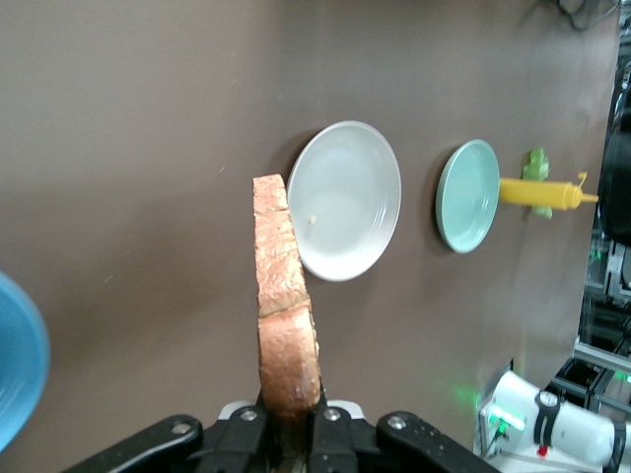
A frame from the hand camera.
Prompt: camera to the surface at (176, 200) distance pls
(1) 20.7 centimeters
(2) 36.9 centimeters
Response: 2

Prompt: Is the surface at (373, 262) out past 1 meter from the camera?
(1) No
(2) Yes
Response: 1

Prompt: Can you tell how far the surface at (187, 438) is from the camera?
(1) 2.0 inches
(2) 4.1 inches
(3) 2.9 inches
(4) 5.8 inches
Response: 2

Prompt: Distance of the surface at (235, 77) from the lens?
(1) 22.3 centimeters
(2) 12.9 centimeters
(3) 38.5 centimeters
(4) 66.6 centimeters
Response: 3

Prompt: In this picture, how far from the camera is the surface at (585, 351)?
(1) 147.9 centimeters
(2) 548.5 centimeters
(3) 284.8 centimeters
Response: 1

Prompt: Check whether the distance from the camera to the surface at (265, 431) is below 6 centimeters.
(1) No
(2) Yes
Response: 1

